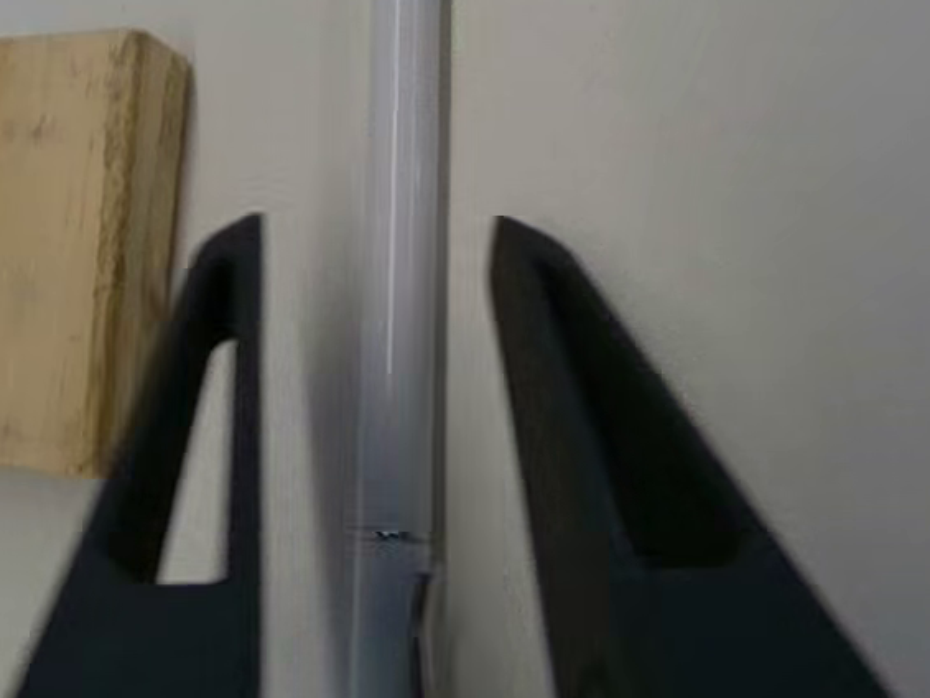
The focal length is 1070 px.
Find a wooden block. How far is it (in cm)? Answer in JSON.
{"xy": [58, 251], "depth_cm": 13.8}
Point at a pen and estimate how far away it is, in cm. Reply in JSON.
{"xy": [402, 185], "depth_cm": 13.4}
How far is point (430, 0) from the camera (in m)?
0.14
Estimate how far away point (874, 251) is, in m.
0.12
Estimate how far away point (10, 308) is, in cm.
14.0
